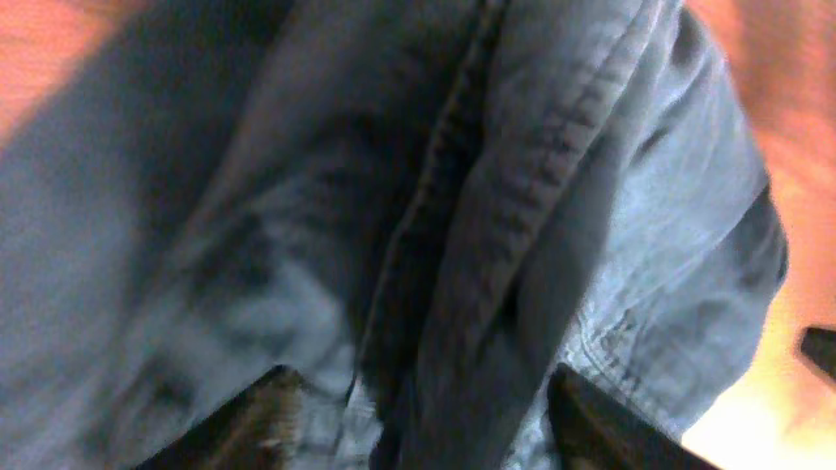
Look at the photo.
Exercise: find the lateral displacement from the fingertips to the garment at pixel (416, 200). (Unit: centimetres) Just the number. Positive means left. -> +0.1
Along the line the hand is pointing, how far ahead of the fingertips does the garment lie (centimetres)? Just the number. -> 5.6
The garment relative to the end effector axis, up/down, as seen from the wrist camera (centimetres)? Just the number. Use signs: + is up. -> +2.3
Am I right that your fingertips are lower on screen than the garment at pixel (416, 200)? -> yes
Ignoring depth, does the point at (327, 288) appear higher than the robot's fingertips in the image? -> yes
